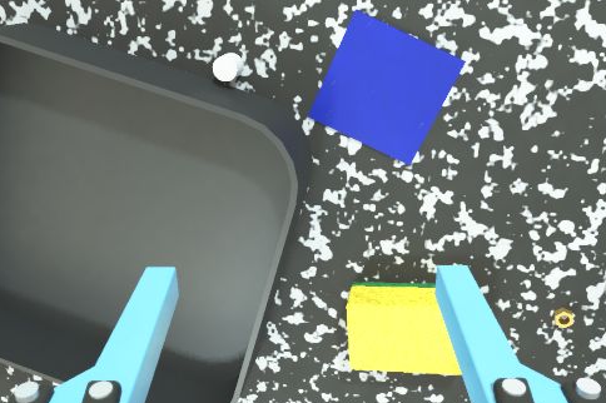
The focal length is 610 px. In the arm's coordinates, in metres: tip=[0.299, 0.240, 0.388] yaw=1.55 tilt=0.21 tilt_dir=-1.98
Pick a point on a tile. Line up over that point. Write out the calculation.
Tile: pixel (385, 86)
Spot straight below the gripper: (383, 84)
Gap right in the image ≈ 0.001 m
Gap up in the image ≈ -0.002 m
Image right, in the arm's axes = (cos(yaw), sin(yaw)) = (cos(1.55), sin(1.55)) = (0.021, 1.000)
Image up, in the arm's axes = (-sin(yaw), cos(yaw)) = (-1.000, 0.021)
Move = gap right × image right + gap up × image up = 0.001 × (0.021, 1.000) + (-0.002) × (-1.000, 0.021) = (0.002, 0.001) m
Target = tip + move = (0.299, 0.240) + (0.002, 0.001) = (0.301, 0.241) m
Length of the move = √(0.002² + 0.001²) = 0.002 m
Lined up before the move (within 0.02 m)? 0.002 < 0.02, so yes
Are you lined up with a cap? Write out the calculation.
Cap: pixel (228, 66)
Spot straight below the gripper: (383, 84)
Gap right in the image ≈ -0.112 m
Gap up in the image ≈ 0.013 m
Image right, in the arm's axes = (cos(yaw), sin(yaw)) = (cos(1.55), sin(1.55)) = (0.021, 1.000)
Image up, in the arm's axes = (-sin(yaw), cos(yaw)) = (-1.000, 0.021)
Move = gap right × image right + gap up × image up = -0.112 × (0.021, 1.000) + 0.013 × (-1.000, 0.021) = (-0.015, -0.112) m
Target = tip + move = (0.299, 0.240) + (-0.015, -0.112) = (0.284, 0.128) m
Length of the move = √((-0.015)² + (-0.112)²) = 0.113 m
Lined up (within 0.02 m)? 0.113 ≥ 0.02, so no
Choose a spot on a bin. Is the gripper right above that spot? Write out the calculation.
Bin: pixel (104, 208)
Spot straight below the gripper: (383, 84)
Gap right in the image ≈ -0.235 m
Gap up in the image ≈ -0.113 m
Image right, in the arm's axes = (cos(yaw), sin(yaw)) = (cos(1.55), sin(1.55)) = (0.021, 1.000)
Image up, in the arm's axes = (-sin(yaw), cos(yaw)) = (-1.000, 0.021)
Move = gap right × image right + gap up × image up = -0.235 × (0.021, 1.000) + (-0.113) × (-1.000, 0.021) = (0.108, -0.237) m
Target = tip + move = (0.299, 0.240) + (0.108, -0.237) = (0.407, 0.003) m
Length of the move = √(0.108² + (-0.237)²) = 0.260 m
Lined up (within 0.02 m)? 0.260 ≥ 0.02, so no
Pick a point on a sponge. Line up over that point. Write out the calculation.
Sponge: pixel (398, 329)
Spot straight below the gripper: (383, 84)
Gap right in the image ≈ 0.021 m
Gap up in the image ≈ -0.184 m
Image right, in the arm's axes = (cos(yaw), sin(yaw)) = (cos(1.55), sin(1.55)) = (0.021, 1.000)
Image up, in the arm's axes = (-sin(yaw), cos(yaw)) = (-1.000, 0.021)
Move = gap right × image right + gap up × image up = 0.021 × (0.021, 1.000) + (-0.184) × (-1.000, 0.021) = (0.184, 0.017) m
Target = tip + move = (0.299, 0.240) + (0.184, 0.017) = (0.483, 0.257) m
Length of the move = √(0.184² + 0.017²) = 0.185 m
Lined up before the move (within 0.02 m)? 0.185 ≥ 0.02, so no
